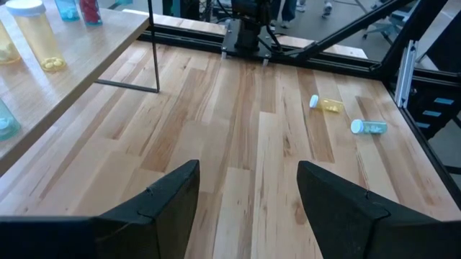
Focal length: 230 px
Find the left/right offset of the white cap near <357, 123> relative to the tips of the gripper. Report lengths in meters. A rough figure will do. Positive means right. 0.23
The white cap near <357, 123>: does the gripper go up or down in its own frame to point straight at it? down
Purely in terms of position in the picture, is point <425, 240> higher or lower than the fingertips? lower
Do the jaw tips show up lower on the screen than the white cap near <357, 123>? yes
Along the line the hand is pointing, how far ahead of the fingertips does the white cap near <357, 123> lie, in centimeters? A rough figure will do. 32
